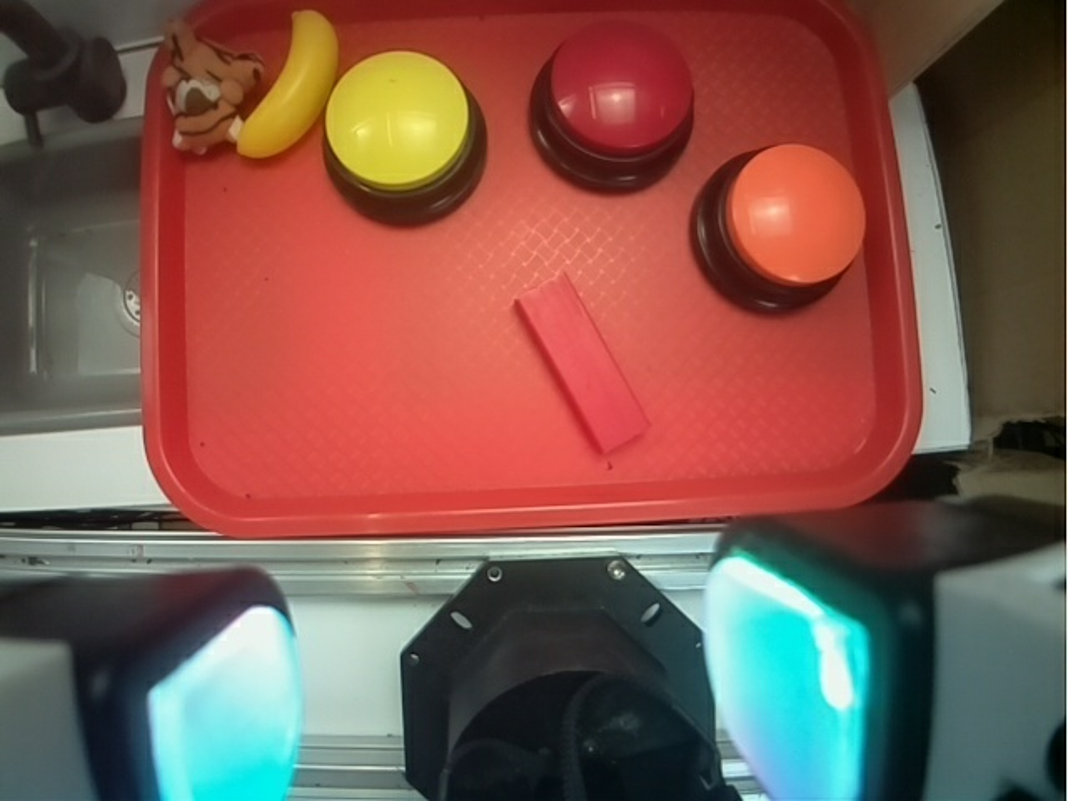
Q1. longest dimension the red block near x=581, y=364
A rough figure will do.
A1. ~4 inches

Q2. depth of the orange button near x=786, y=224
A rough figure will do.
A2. ~10 inches

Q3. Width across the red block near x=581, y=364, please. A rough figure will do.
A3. ~1 inch

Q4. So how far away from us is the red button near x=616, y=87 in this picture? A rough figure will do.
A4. ~10 inches

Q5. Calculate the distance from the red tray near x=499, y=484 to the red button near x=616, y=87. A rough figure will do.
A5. ~8 inches

